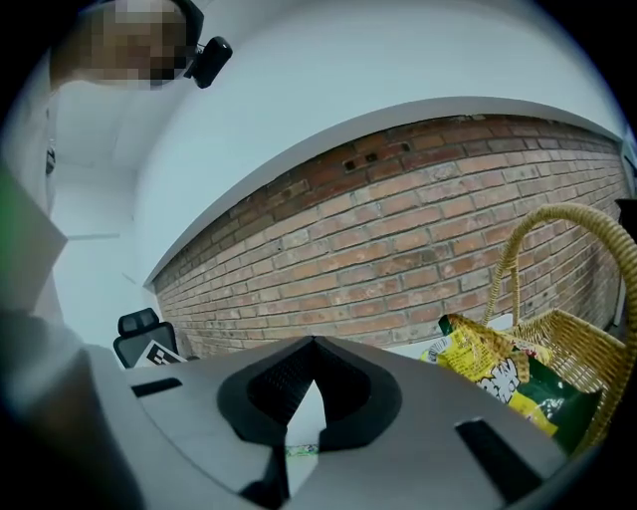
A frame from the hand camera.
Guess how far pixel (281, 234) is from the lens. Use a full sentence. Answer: Pixel (281, 234) is at a depth of 21.7 inches.
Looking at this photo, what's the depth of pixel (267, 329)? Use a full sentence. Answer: The distance from the camera to pixel (267, 329) comes out to 24.4 inches.
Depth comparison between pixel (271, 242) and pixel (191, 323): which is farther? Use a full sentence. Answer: In terms of distance to the camera, between pixel (271, 242) and pixel (191, 323) the larger belongs to pixel (191, 323).
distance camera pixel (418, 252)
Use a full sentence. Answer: The z-distance from the camera to pixel (418, 252) is 15.7 inches.
